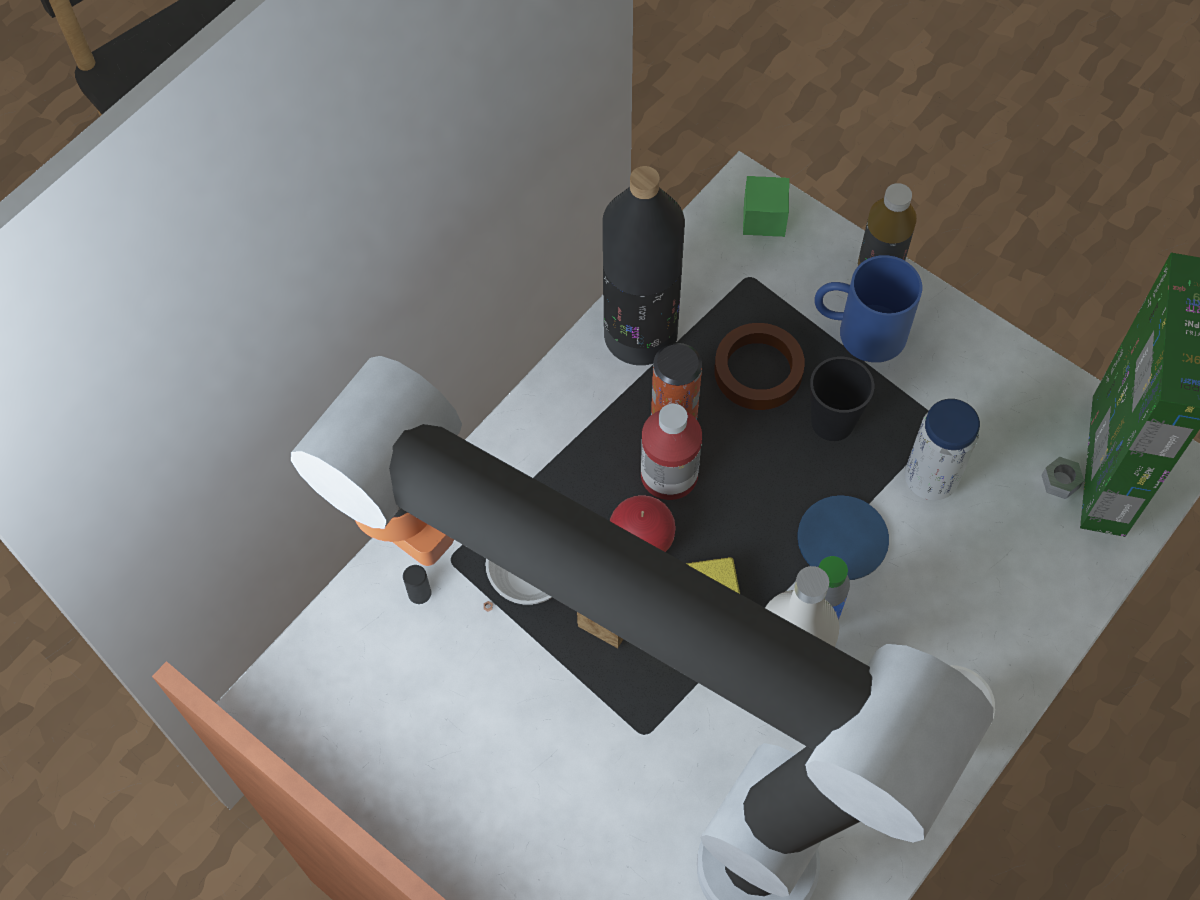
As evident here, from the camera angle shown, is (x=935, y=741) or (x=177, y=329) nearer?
(x=935, y=741)

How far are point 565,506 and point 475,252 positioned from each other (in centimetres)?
89.4

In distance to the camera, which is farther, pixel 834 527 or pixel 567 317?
pixel 567 317

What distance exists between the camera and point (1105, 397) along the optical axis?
1842mm

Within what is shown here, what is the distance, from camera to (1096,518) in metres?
1.815

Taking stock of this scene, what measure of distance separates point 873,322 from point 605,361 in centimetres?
31.6

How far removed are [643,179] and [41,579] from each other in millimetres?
740

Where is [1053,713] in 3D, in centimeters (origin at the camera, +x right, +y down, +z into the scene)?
(70.9, 41.2, 258.0)

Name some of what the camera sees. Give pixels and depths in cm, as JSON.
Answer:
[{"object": "cup", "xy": [840, 393], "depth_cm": 189.4}]

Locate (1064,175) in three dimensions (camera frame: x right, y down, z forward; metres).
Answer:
(0.855, -0.505, 3.037)

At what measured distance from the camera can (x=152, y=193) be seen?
1.462 meters

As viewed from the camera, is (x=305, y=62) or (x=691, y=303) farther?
(x=691, y=303)

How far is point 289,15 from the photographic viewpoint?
57.96 inches

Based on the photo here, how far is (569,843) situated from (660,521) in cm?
35.3

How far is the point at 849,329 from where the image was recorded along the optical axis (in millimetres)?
1914

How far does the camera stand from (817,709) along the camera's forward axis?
1.141 meters

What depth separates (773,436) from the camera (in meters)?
1.900

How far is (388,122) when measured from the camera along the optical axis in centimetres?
171.7
